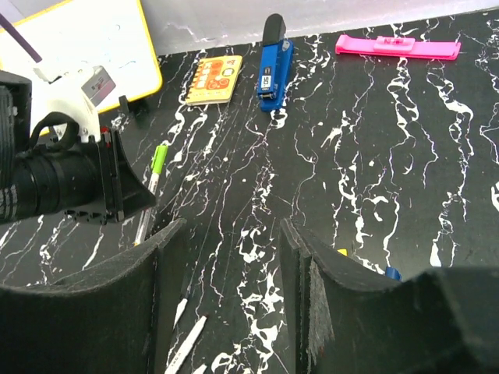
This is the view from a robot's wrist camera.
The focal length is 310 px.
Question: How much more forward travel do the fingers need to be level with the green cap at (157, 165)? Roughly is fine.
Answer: 0.21 m

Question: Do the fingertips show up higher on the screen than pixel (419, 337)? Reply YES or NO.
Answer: YES

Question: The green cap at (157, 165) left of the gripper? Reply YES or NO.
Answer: YES

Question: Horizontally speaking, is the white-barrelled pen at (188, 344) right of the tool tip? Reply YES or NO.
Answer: NO

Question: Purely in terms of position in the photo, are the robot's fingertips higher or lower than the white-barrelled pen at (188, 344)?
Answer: higher

